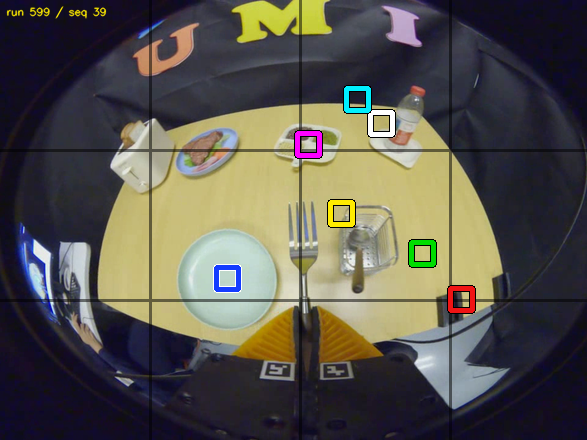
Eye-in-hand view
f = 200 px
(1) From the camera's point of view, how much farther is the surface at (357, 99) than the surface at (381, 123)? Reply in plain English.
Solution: Approximately 0.178 m.
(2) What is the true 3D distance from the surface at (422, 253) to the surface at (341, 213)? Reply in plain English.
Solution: They're about 0.189 m apart.
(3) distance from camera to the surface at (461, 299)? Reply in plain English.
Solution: I'd estimate 0.241 m.
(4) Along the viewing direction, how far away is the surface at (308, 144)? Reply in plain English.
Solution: It's about 0.474 m away.
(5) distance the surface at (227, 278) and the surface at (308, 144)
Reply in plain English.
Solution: Looks like 0.405 m.
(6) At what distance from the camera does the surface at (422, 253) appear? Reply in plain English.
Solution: That's 0.317 m.
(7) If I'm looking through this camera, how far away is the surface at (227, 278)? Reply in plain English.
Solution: Around 0.339 m.
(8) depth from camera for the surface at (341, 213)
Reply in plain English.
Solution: It's roughly 0.384 m from the lens.
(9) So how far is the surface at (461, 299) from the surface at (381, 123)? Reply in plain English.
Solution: Around 0.603 m, point to point.
